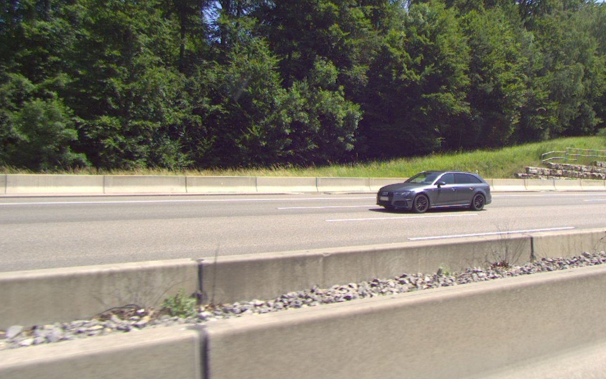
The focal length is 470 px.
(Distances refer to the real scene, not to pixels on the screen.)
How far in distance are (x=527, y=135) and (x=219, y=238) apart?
53.1 m

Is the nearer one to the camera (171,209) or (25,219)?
(25,219)

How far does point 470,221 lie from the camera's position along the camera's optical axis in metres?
12.7

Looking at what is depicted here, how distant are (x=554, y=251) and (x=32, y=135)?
3187 cm

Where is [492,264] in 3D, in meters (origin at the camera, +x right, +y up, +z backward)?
(1.85, -0.70, -4.54)

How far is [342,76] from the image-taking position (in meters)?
43.8

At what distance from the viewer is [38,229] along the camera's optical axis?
10.2m

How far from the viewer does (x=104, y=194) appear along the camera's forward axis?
65.0 ft

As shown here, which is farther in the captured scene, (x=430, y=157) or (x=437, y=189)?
(x=430, y=157)

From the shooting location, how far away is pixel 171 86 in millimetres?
34018

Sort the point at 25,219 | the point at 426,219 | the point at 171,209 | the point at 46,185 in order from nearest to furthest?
1. the point at 25,219
2. the point at 426,219
3. the point at 171,209
4. the point at 46,185

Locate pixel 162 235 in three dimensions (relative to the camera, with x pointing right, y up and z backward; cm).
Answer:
(-277, -88, -959)

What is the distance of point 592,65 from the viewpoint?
6275 centimetres

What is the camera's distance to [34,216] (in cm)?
1235

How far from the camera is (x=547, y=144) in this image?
4628 centimetres

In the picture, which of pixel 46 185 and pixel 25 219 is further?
pixel 46 185

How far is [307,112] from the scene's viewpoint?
38.9m

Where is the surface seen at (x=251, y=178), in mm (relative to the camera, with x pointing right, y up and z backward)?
(-2590, 527, -24142)

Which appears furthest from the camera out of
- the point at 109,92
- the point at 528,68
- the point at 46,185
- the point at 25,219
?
the point at 528,68

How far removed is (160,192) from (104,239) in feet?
41.1

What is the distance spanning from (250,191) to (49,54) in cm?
2377

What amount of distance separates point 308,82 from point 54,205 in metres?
27.3

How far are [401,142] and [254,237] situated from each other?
3629cm
